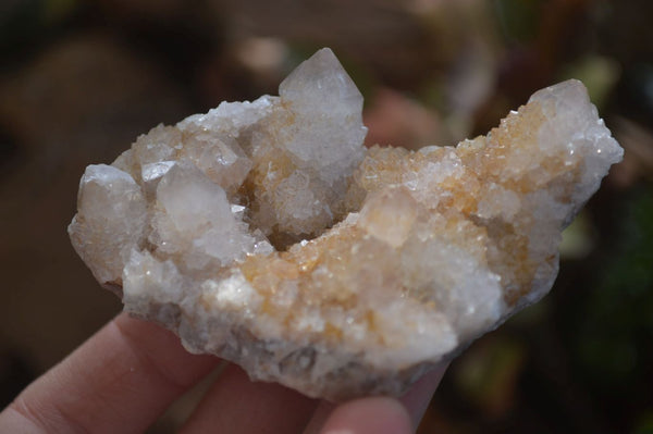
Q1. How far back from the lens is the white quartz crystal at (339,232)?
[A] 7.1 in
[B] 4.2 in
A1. [A]

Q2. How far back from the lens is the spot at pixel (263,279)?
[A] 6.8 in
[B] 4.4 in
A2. [A]

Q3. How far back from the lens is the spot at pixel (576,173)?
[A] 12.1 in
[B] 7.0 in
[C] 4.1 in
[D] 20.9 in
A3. [B]

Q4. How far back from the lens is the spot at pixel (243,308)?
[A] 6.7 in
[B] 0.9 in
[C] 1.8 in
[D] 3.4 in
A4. [A]

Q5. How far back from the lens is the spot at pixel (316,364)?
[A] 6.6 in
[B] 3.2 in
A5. [A]

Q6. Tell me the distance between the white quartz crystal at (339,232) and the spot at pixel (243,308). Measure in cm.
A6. 2.2 cm

